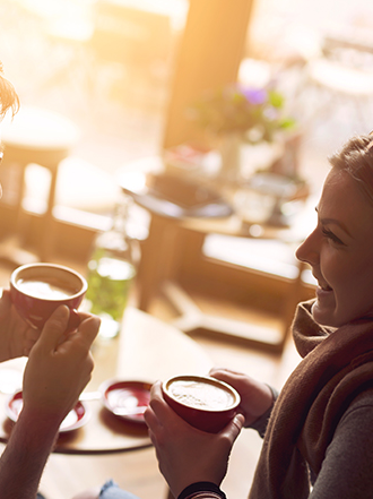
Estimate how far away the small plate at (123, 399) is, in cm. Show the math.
Edges: (101, 399), (150, 399)
Physical span: about 10.0 cm
Span in pixels = 150 - 101 = 49 px
Focal length: about 730 px
Depth = focal length * physical span / span in pixels = 730 * 10.0 / 49 = 149.0 cm
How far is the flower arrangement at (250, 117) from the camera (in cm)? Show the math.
Edges: (192, 112), (295, 122)
Physical span: about 39.8 cm
Span in pixels = sqrt((295 - 192)^2 + (122 - 112)^2) = 103 px
Depth = focal length * physical span / span in pixels = 730 * 39.8 / 103 = 282.1 cm
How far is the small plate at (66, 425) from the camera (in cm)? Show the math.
Edges: (6, 405), (87, 419)
Physical span: about 16.0 cm
Span in pixels = sqrt((87 - 6)^2 + (419 - 405)^2) = 82 px
Depth = focal length * physical span / span in pixels = 730 * 16.0 / 82 = 142.4 cm
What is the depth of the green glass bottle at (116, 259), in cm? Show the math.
Edges: (126, 197), (105, 338)
Physical span: about 35.1 cm
Span in pixels = sqrt((126 - 105)^2 + (338 - 197)^2) = 143 px
Depth = focal length * physical span / span in pixels = 730 * 35.1 / 143 = 179.2 cm
